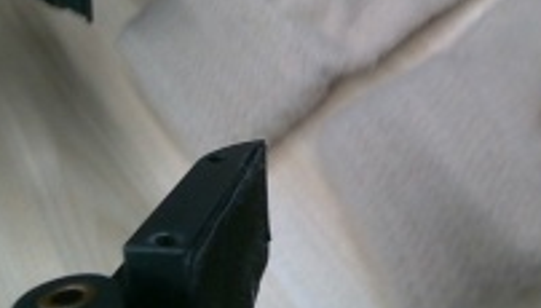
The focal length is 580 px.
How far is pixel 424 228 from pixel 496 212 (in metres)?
0.02

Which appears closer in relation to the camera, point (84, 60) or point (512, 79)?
point (512, 79)

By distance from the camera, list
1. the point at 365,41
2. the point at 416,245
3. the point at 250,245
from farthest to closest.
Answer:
the point at 365,41, the point at 416,245, the point at 250,245

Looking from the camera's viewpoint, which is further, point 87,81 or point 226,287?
point 87,81

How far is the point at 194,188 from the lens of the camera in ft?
0.28

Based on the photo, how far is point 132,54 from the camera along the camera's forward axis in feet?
0.74

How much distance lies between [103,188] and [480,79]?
142 millimetres

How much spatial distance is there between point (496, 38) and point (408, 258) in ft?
0.25

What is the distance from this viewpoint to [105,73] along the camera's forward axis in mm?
250

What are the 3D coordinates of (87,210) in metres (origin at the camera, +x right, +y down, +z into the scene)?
(-0.065, 0.020, 0.228)

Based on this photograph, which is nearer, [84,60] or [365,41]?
[365,41]

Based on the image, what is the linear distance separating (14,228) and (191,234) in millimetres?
186

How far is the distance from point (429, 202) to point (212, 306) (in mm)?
106

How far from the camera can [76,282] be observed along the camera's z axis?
7.3 centimetres

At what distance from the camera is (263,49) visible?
20.2 cm

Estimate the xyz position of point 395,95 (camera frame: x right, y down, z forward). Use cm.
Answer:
(3.9, -1.9, 18.0)

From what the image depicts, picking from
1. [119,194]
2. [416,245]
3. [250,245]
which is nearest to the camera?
[250,245]

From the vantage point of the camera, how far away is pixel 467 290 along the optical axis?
0.511 ft

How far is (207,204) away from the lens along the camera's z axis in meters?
0.08

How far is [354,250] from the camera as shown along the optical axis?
0.18 m

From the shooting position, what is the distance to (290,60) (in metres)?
0.20

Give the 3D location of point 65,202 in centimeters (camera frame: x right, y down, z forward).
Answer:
(-7.4, 1.8, 23.3)

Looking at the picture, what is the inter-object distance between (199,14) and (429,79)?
8.8cm
